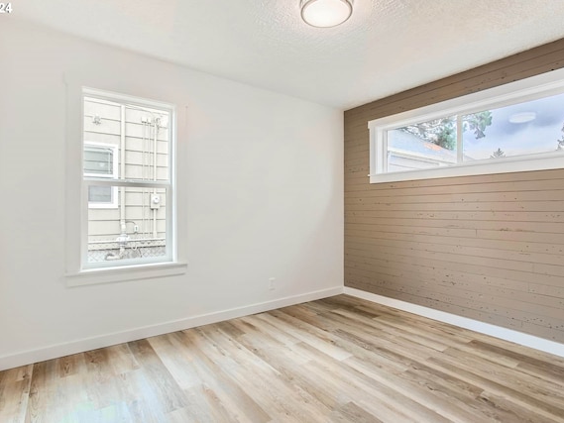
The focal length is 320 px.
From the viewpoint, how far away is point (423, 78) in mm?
3464

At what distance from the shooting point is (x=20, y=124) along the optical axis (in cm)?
243

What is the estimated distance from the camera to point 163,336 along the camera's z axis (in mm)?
3005

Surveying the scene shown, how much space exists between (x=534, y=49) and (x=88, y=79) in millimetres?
3887

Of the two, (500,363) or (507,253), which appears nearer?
(500,363)

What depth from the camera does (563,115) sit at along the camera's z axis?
2.70 metres

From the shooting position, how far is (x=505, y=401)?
78.5 inches

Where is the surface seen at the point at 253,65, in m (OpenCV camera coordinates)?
(-0.28, -1.44, 3.14)

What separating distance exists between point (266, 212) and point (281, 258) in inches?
23.9

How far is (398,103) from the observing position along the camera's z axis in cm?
390

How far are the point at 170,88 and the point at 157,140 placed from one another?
0.52 m

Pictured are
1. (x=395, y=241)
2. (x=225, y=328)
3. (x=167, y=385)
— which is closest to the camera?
(x=167, y=385)

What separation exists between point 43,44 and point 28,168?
1.00m

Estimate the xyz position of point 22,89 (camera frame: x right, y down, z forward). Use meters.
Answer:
(-1.98, -0.93, 2.44)

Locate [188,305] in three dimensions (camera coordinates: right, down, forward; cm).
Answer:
(-94, 95, 323)

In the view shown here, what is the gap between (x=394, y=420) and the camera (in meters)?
1.81

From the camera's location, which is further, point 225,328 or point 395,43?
point 225,328

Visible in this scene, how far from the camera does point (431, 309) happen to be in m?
3.55

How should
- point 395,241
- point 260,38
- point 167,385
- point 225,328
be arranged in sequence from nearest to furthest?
point 167,385
point 260,38
point 225,328
point 395,241

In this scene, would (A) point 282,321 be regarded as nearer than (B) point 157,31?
No

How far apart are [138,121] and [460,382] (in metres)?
3.46

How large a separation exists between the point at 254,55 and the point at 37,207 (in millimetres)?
2212

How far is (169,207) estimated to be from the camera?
3197 mm
